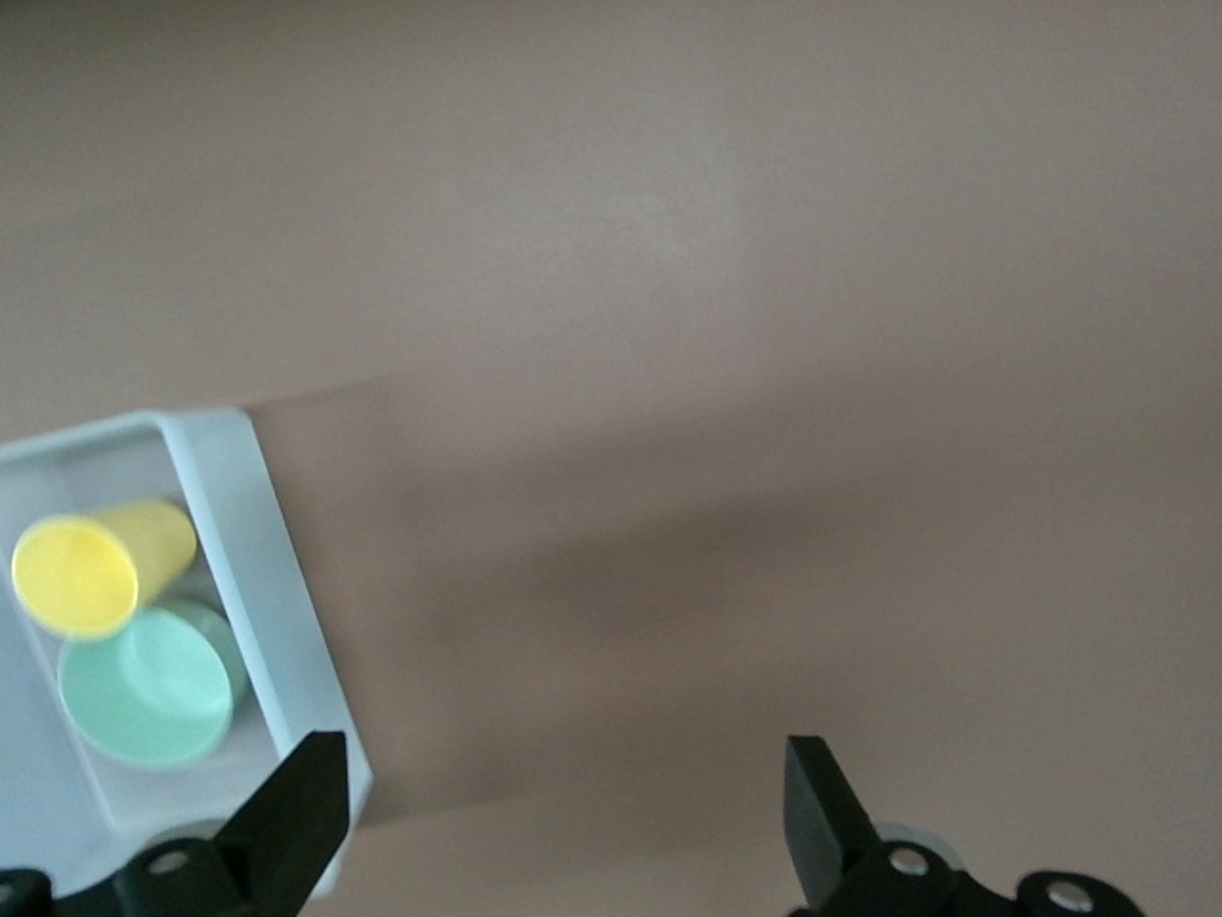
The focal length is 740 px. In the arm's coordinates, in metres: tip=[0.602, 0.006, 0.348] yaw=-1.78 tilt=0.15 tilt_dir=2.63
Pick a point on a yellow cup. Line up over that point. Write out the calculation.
Yellow cup: at (90, 568)
Where the gripper would land: (624, 437)
Error right in the image ~ -0.322 m
Error up in the image ~ -0.056 m
Image right, in the arm's axes = (cos(yaw), sin(yaw)) = (cos(-1.78), sin(-1.78)) = (-0.208, -0.978)
Image up, in the arm's axes = (-sin(yaw), cos(yaw)) = (0.978, -0.208)
Move = error right * image right + error up * image up = -0.322 * (-0.208, -0.978) + (-0.056) * (0.978, -0.208) = (0.012, 0.327) m
Goal = tip + move = (0.602, 0.006) + (0.012, 0.327) = (0.614, 0.333) m
Length of the move = sqrt(0.012**2 + 0.327**2) = 0.327 m
Lined up already (within 0.02 m)? 0.327 >= 0.02, so no
